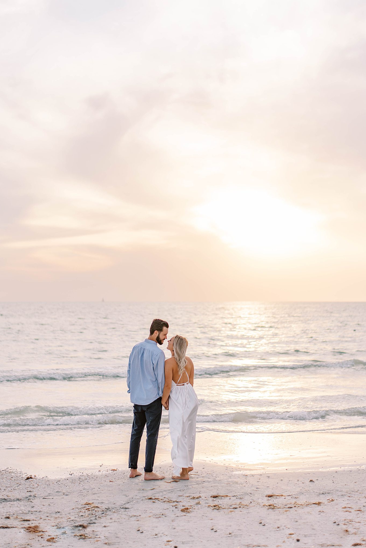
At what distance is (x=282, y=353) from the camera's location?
94.9 feet

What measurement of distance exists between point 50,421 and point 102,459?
3.86m

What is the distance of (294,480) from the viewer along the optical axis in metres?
5.66

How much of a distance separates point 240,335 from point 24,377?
2691 centimetres

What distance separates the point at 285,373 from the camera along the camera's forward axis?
806 inches

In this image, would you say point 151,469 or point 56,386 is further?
point 56,386

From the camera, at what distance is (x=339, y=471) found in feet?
19.8

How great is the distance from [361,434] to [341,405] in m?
3.93

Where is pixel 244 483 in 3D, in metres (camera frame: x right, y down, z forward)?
(0.78, 2.64, 5.49)

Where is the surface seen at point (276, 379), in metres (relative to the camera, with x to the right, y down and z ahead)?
(4.02, 4.51, 18.74)

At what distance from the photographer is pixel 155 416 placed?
18.3 ft

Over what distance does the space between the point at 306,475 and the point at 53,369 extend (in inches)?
658

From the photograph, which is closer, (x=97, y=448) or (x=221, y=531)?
(x=221, y=531)

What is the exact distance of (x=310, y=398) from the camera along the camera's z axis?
14.2 m

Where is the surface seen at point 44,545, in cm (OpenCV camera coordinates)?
(-117, 230, 369)

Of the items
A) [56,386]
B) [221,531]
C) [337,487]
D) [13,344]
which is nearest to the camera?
[221,531]

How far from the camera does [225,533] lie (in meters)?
3.88

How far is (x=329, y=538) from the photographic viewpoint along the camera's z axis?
3.70 meters

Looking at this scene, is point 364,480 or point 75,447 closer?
point 364,480

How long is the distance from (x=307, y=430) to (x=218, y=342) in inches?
1019

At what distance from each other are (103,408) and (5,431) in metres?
3.05

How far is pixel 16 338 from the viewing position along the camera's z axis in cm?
3638

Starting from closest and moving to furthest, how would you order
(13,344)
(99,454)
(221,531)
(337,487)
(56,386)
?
(221,531), (337,487), (99,454), (56,386), (13,344)
